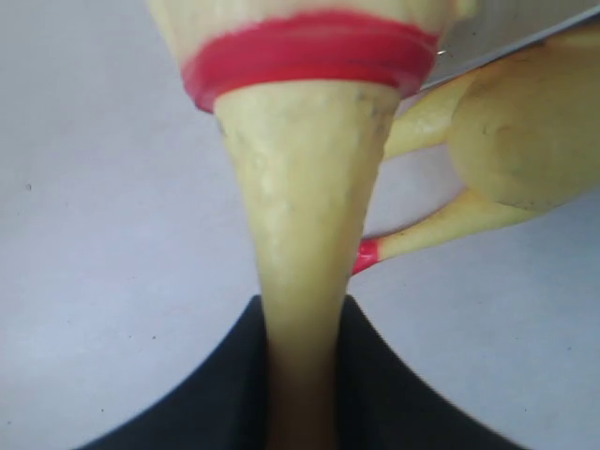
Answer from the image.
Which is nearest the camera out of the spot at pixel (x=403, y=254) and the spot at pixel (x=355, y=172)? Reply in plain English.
The nearer one is the spot at pixel (x=355, y=172).

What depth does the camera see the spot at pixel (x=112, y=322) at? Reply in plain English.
I'd say 0.301 m.

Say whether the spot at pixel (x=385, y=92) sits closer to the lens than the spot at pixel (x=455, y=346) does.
yes

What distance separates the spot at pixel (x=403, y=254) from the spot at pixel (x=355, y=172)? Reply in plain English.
About 0.208 m, straight-line.

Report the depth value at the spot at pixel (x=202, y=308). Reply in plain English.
It's roughly 0.298 m from the lens.

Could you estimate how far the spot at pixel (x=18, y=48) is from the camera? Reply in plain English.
0.294 m from the camera.

